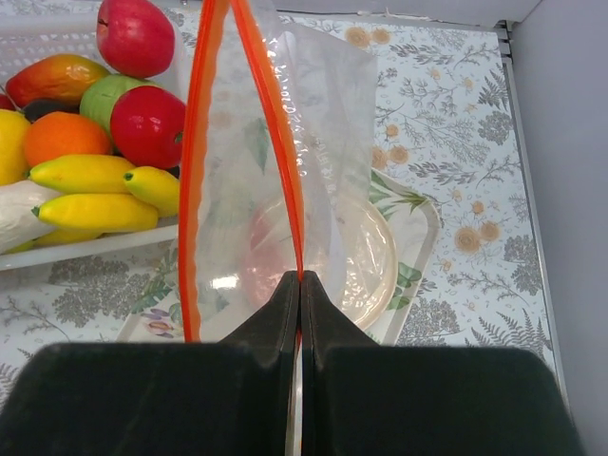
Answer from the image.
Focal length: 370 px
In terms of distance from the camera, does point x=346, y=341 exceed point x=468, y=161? nope
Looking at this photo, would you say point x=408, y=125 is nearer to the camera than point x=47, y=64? nope
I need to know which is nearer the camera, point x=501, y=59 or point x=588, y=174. point x=588, y=174
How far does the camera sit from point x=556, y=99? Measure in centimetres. approx. 57.2 cm
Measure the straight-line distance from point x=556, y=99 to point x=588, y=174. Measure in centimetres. approx. 13.5 cm
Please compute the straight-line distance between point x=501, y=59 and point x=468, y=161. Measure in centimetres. approx. 20.7 cm
